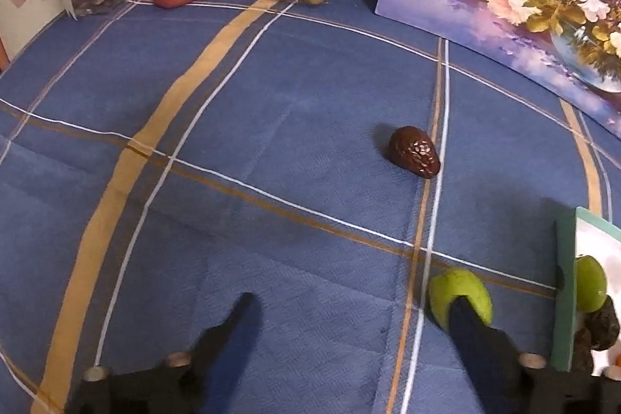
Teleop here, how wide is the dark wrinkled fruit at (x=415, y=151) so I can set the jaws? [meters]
Approximately 0.042 meters.
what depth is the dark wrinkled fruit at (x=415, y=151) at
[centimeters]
Approximately 21.5 centimeters.
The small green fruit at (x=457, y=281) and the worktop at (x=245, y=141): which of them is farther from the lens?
The worktop.
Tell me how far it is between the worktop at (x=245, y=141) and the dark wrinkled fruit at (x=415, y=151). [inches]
Approximately 4.9 inches.
